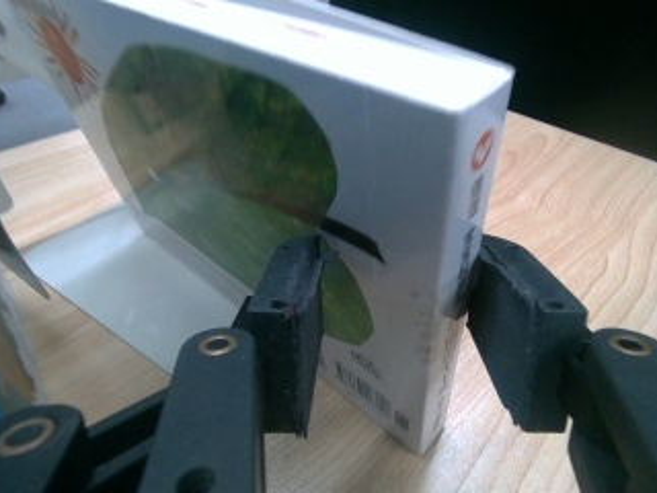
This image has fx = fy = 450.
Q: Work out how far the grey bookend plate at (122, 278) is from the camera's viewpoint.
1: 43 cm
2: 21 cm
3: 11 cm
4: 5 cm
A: 2: 21 cm
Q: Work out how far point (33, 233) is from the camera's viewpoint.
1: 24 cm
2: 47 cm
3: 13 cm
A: 1: 24 cm
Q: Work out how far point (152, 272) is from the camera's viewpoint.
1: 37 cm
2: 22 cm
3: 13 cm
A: 2: 22 cm
